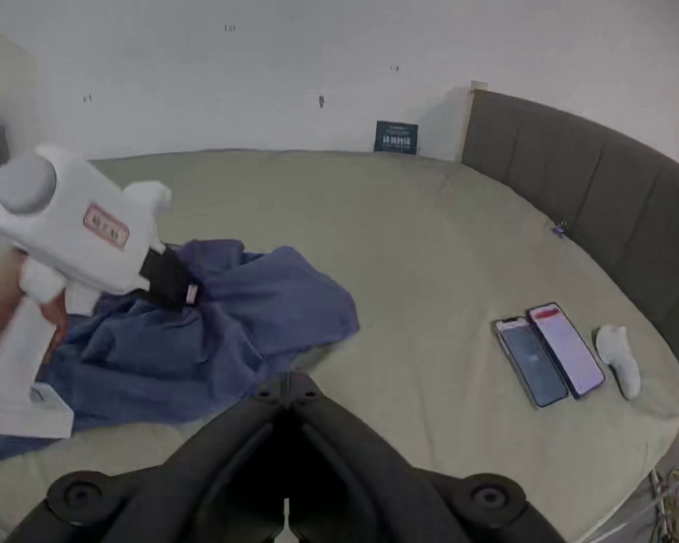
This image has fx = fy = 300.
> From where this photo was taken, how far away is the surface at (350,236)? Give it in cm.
53.8cm
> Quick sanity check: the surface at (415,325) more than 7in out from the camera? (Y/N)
Y
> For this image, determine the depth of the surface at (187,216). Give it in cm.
53.3cm
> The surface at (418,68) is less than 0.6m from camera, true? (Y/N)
N
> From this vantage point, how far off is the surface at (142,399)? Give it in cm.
22.6cm
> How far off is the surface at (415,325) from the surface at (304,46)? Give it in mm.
1003mm
